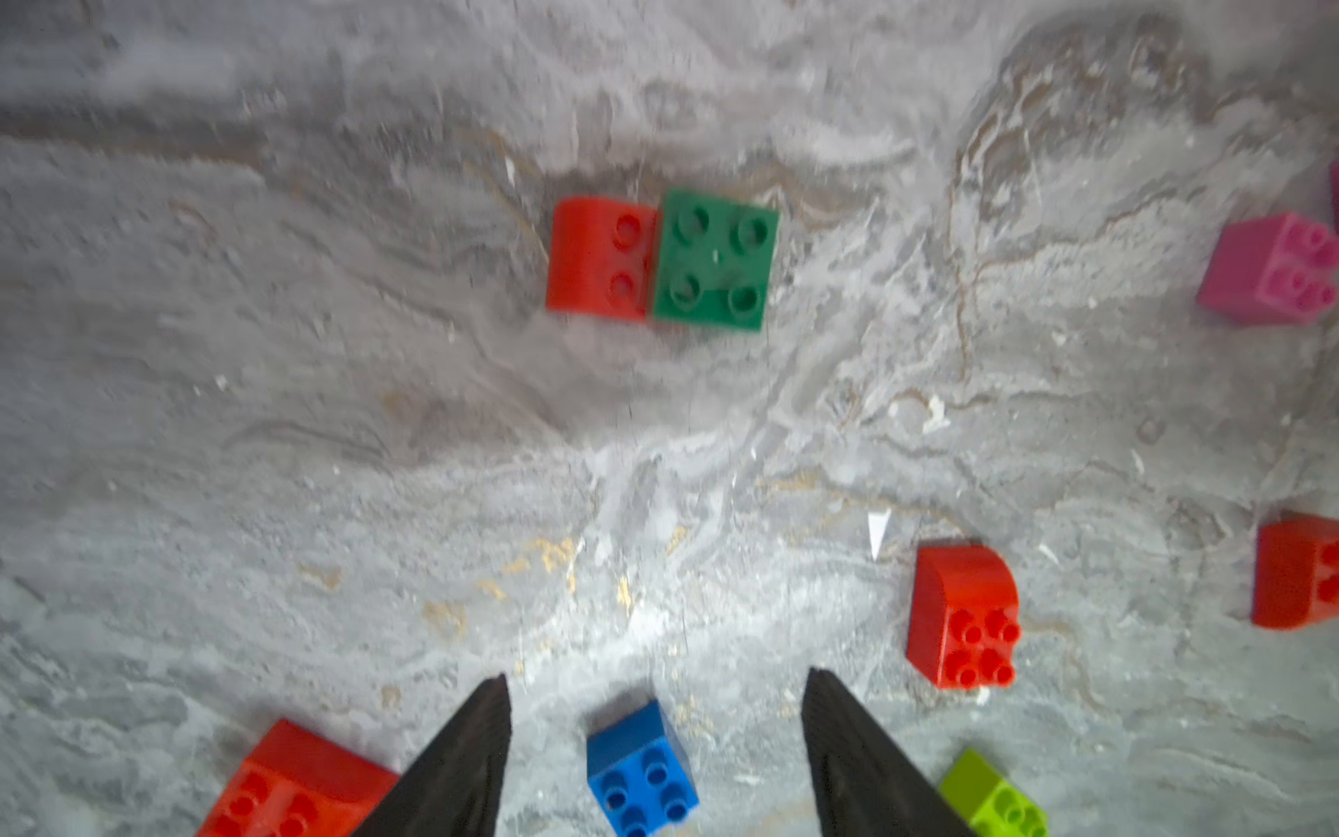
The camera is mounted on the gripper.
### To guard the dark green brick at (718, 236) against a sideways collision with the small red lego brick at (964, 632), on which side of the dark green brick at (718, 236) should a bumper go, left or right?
right

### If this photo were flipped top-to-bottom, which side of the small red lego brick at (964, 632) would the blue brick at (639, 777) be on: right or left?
left

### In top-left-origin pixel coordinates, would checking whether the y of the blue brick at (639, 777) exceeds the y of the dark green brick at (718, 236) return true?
yes

